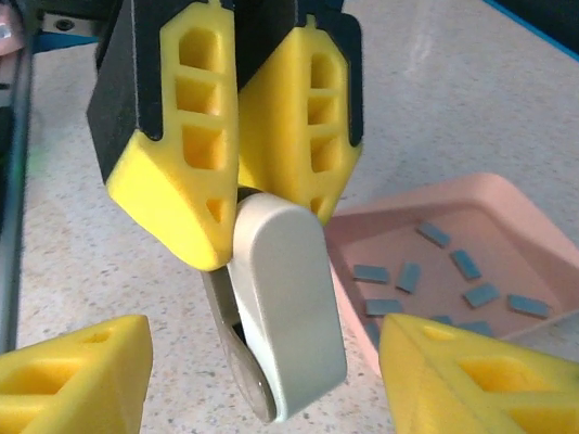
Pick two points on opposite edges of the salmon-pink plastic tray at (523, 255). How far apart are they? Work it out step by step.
Actual size ≈ 11.6 cm
Edge pixels: (441, 183), (479, 323)
Size in pixels = √((479 − 441)² + (323 − 183)²) = 145 px
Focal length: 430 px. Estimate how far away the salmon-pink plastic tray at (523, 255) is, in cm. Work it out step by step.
Distance = focal length × actual size / size in pixels = 430 × 11.6 / 145 = 34.4 cm
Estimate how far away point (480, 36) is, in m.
0.617
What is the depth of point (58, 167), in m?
0.449
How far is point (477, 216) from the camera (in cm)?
38.8
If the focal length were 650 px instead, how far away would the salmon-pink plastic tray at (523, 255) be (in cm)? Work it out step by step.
Distance = focal length × actual size / size in pixels = 650 × 11.6 / 145 = 52.0 cm
